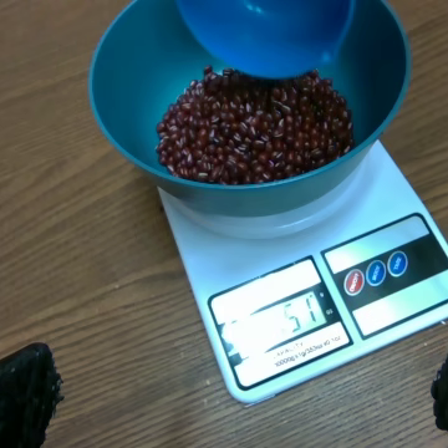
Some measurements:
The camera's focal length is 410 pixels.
Query: Gripper needs to go left or right to reach the blue bowl at (x=149, y=56)?
Result: left
Query: How far in front of the tool tip does the blue bowl at (x=149, y=56) sit along the gripper's axis, ignoring sideways offset?
Result: ~20.6 cm
Query: Based on the wrist camera, what up or down move of the end effector aligns it with the blue scoop at (x=276, y=37)?
Result: up by 6.7 cm
